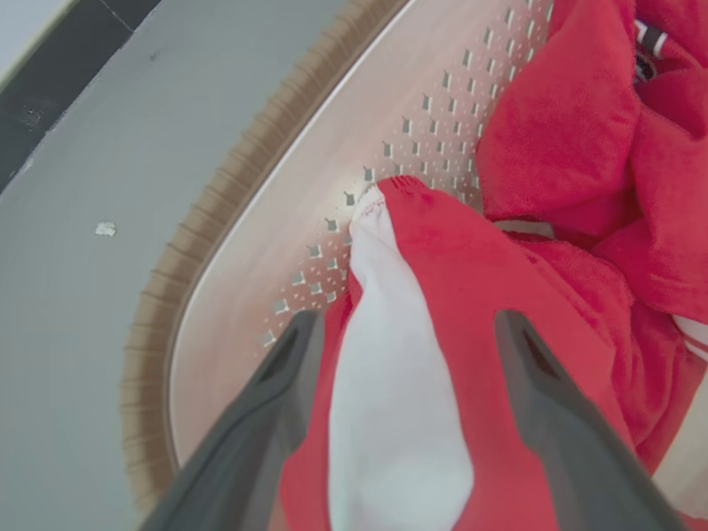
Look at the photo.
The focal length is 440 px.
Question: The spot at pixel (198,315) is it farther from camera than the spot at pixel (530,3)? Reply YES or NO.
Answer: NO

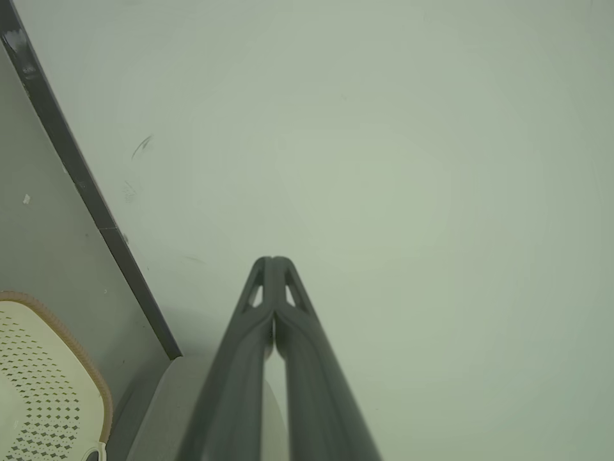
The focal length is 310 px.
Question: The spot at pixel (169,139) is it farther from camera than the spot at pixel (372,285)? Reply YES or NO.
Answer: NO

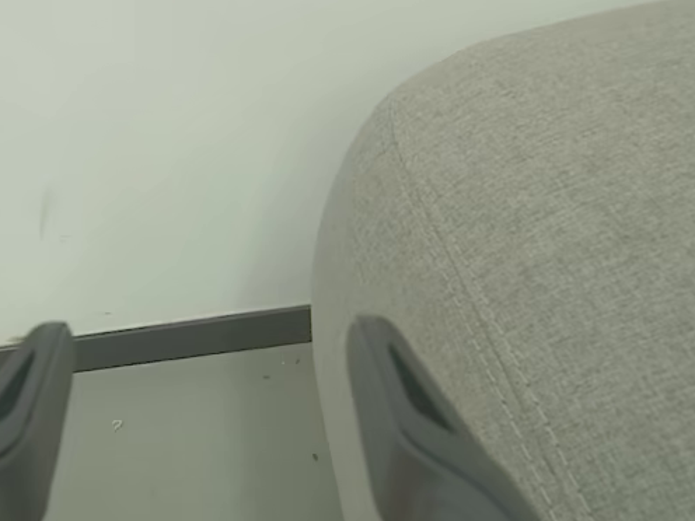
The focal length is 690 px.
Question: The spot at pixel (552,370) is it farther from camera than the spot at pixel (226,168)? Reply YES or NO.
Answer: NO

